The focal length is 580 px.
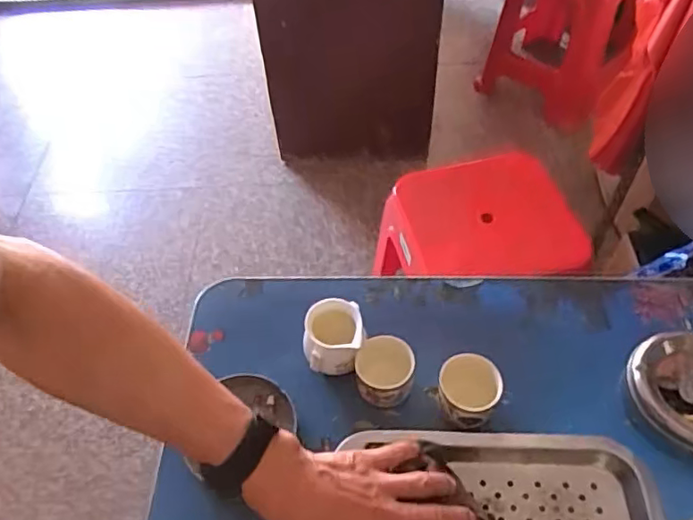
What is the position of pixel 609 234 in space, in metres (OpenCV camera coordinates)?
(0.634, -0.062, 1.419)

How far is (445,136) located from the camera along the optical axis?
2384mm

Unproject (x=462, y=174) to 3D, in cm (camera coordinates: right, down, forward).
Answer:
(22.9, -16.9, 114.6)

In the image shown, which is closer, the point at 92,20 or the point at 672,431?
the point at 672,431

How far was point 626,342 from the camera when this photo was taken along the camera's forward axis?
0.664m

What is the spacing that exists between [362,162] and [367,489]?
4.736 feet

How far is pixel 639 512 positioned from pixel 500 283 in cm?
27.9

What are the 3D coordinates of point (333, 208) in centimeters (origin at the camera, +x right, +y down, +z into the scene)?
(-4.3, -15.4, 172.8)

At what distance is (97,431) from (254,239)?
71.2cm

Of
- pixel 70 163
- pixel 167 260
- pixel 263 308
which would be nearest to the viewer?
pixel 263 308

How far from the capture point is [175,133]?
2.040m

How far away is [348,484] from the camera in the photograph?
0.456 meters

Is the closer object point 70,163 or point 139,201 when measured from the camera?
point 139,201

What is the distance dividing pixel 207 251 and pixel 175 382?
4.406 feet

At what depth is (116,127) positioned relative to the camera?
95.70 inches

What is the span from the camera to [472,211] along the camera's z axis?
3.805ft

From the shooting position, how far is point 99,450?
1.319 meters

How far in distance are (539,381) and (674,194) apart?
837 millimetres

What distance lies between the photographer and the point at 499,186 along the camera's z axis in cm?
113.0

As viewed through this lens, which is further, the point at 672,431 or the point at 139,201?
the point at 139,201

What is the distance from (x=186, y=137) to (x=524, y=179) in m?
1.316

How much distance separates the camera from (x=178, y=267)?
163.4cm

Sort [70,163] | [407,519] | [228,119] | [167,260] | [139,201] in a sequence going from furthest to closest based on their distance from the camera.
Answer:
[70,163] → [228,119] → [139,201] → [167,260] → [407,519]
